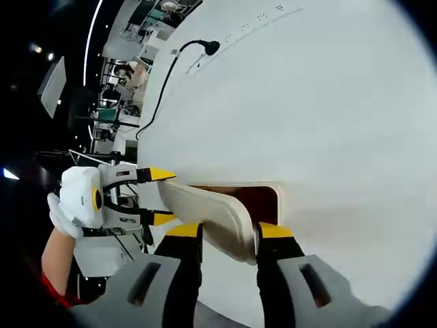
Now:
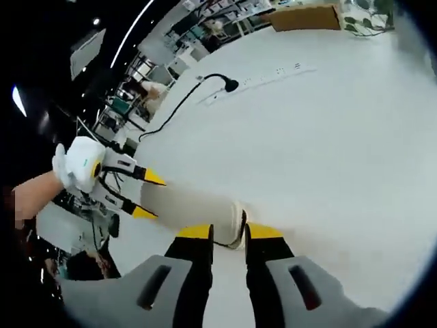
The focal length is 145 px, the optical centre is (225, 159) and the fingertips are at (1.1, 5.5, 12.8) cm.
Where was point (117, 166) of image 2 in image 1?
[117, 180]
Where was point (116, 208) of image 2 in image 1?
[136, 226]
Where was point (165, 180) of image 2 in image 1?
[174, 171]
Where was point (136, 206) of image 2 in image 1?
[155, 213]
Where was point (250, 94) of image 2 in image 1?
[233, 51]
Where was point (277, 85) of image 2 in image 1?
[260, 34]
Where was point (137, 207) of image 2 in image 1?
[156, 214]
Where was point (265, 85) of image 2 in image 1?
[248, 37]
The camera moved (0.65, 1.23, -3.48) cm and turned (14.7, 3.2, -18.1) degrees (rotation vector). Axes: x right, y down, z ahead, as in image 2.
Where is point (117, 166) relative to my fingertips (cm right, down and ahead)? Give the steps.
Same point in image 1: (117, 180)
Lens distortion: too large to triangulate
Estimated depth: about 19.1 cm
Right of the camera: about -18.1 cm
Down from the camera: about 1.2 cm
From the fingertips = (right, down, depth) - fingertips = (-18.1, 1.2, 19.1) - (1.1, 5.5, 12.8) = (-19.2, -4.3, 6.3) cm
Would closing now pinch that exact spot? no
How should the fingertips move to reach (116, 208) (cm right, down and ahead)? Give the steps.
Same point in image 1: (136, 226)
Lens distortion: too large to triangulate
Estimated depth: about 17.8 cm
Right of the camera: about -18.1 cm
Down from the camera: about 8.2 cm
From the fingertips = (right, down, depth) - fingertips = (-18.1, 8.2, 17.8) - (1.1, 5.5, 12.8) = (-19.2, 2.7, 5.0) cm
Would closing now pinch that exact spot? no
